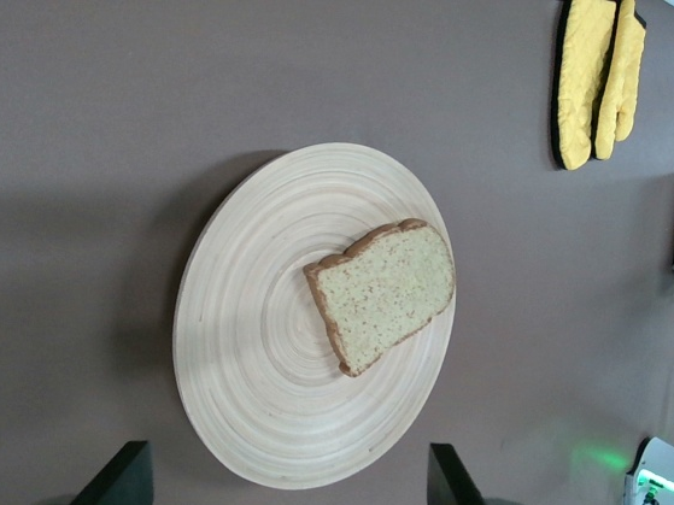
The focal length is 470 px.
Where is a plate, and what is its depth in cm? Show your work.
Location: (269, 400)
Edge pixels: (271, 485), (356, 145)
Span in the image = sqrt((356 - 271)^2 + (485 - 145)^2) = 350 px
True span ≈ 29.0 cm
Depth = focal length * true span / span in the image = 470 * 29.0 / 350 = 38.9 cm
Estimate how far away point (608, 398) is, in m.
0.950
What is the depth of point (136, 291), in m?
0.336
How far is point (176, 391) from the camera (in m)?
0.368
